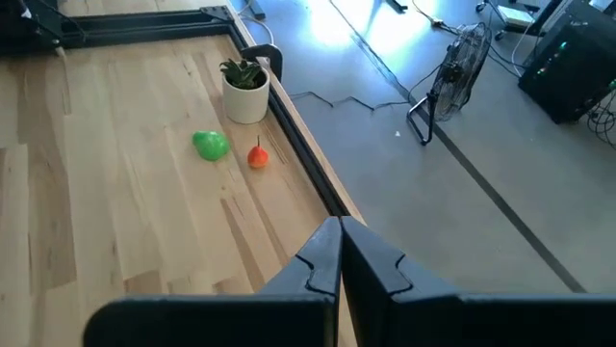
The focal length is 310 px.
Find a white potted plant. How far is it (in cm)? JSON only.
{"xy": [244, 75], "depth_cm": 49.4}
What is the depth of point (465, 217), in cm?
161.9
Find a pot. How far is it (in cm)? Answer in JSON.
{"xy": [244, 101], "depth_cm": 49.9}
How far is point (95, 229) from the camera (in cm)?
38.8
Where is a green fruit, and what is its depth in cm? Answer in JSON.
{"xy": [210, 143], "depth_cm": 47.9}
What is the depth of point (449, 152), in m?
1.883
